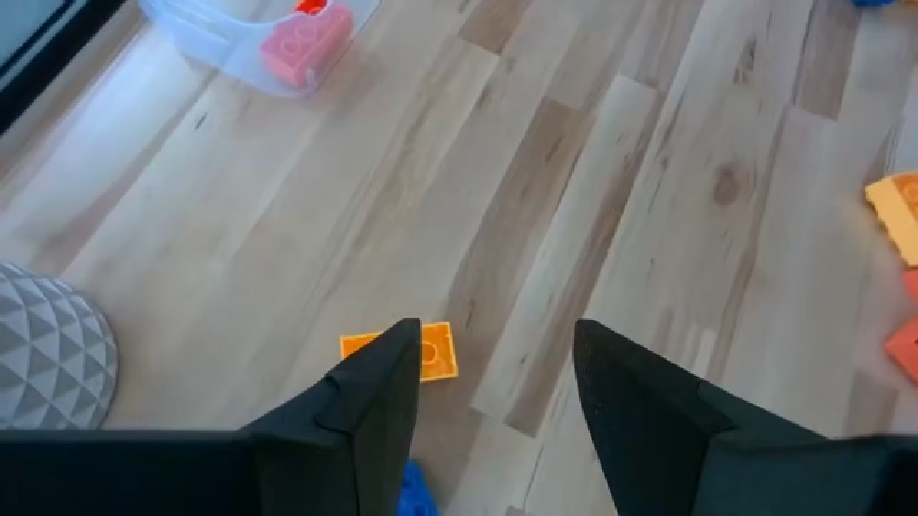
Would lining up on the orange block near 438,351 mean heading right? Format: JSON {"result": false}
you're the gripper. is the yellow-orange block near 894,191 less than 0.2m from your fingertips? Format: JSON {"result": false}
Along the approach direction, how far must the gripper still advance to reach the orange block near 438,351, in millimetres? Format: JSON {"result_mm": 137}
